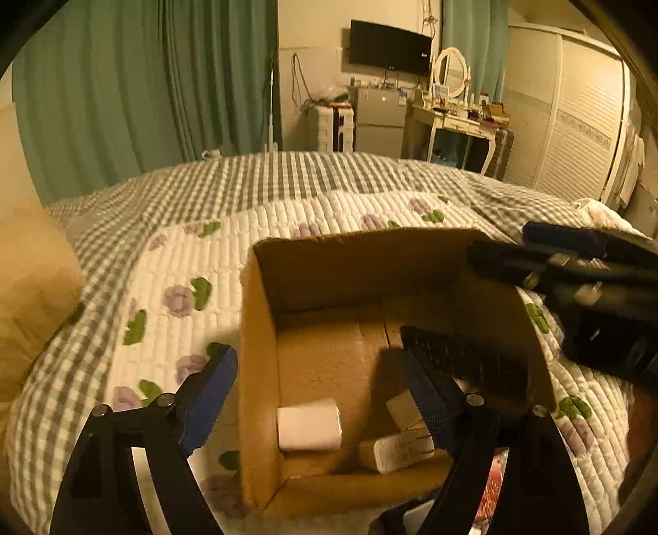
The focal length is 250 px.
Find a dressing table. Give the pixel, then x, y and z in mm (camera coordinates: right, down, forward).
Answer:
(452,119), at (1069, -1296, 1514)

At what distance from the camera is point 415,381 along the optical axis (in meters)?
0.10

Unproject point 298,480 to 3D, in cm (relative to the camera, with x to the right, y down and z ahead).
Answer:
(-1.7, 16.6, 16.3)

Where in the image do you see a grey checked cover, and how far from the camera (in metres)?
(263, 173), 0.459 metres

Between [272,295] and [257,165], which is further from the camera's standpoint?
[257,165]

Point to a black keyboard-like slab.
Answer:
[465,362]

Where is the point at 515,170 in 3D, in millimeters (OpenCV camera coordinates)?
(1883, -1072, 1710)

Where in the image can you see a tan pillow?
[29, 288]

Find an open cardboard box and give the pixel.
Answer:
(263, 313)

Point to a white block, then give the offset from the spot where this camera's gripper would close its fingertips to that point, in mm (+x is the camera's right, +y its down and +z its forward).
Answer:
(309, 424), offset (-8, 84, 57)

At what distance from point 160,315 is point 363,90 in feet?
6.16

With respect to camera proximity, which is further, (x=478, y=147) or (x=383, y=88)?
(x=478, y=147)

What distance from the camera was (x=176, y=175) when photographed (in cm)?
45.7

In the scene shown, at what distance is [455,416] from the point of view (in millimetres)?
67

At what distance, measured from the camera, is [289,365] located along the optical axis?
0.797 feet

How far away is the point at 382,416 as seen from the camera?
0.686ft

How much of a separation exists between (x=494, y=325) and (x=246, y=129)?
2.28 meters

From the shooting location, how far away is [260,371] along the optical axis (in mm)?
170

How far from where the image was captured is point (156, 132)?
130.9cm

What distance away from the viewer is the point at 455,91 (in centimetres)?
159.2

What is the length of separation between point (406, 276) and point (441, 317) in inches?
2.85

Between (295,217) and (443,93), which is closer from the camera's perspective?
(295,217)

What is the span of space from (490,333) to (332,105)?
180.2cm
